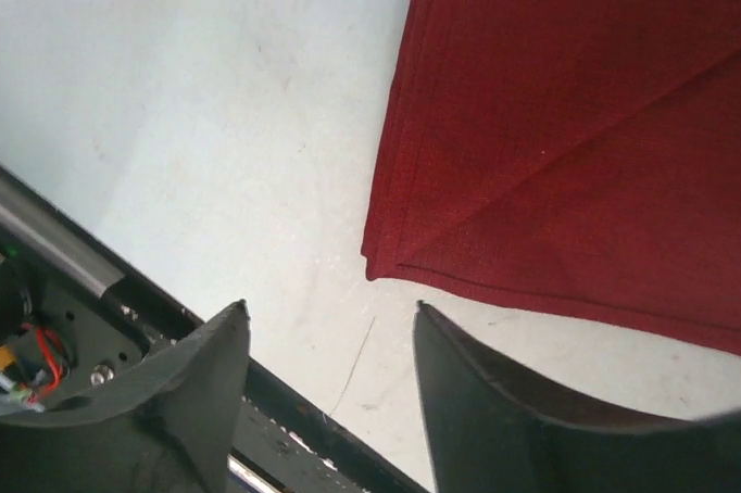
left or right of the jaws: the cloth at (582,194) right
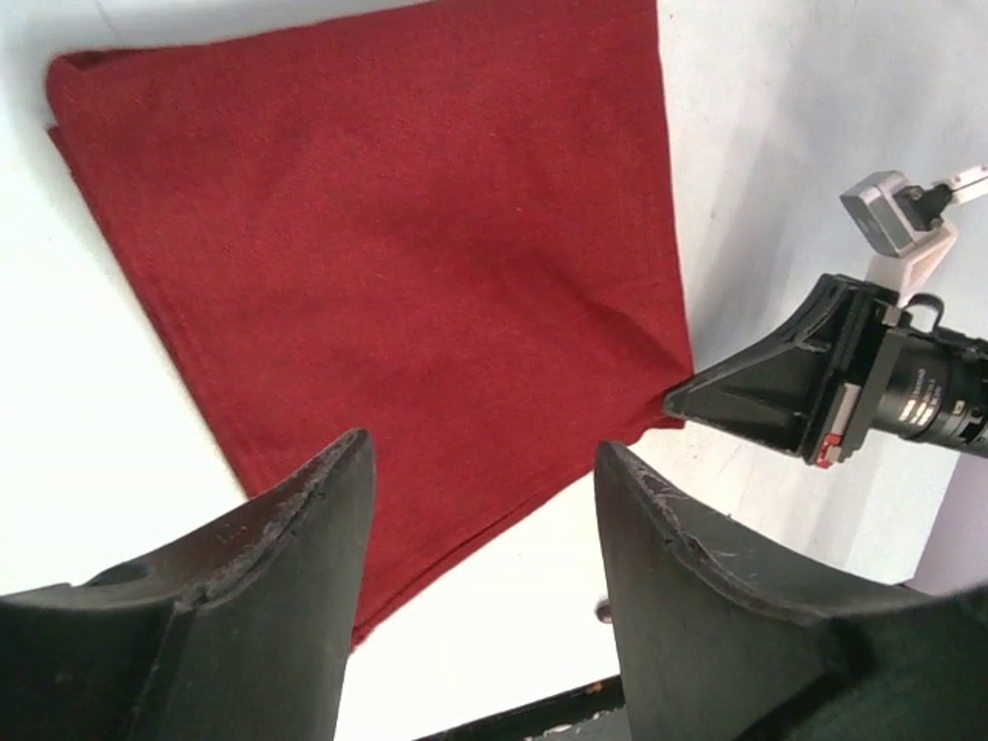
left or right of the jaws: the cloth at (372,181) left
